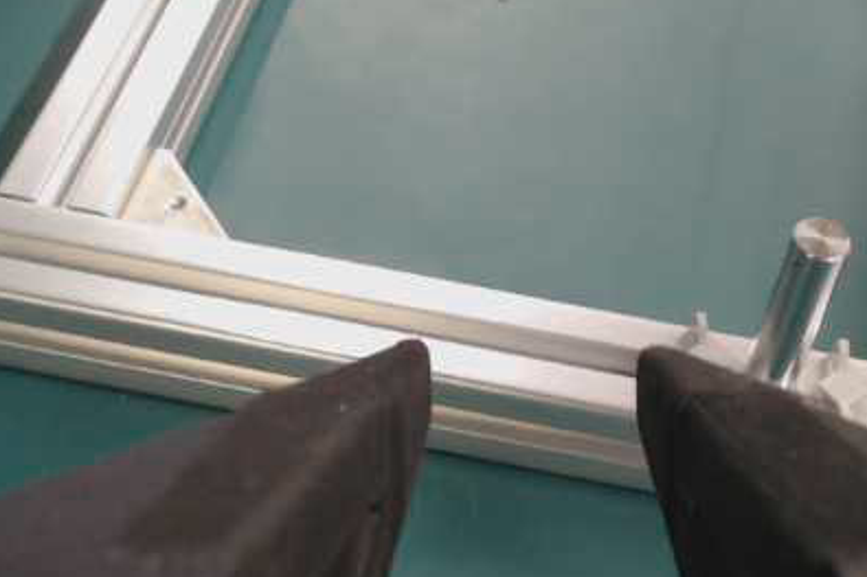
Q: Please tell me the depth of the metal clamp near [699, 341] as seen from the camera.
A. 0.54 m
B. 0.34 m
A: B
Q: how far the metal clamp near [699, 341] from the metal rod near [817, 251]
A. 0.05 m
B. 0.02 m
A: A
